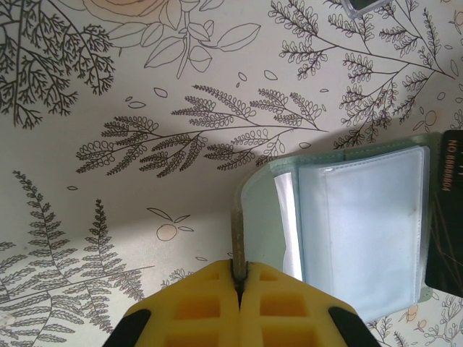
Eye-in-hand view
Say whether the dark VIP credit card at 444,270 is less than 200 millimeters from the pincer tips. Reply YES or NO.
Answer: YES
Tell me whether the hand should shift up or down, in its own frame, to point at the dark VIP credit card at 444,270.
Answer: down
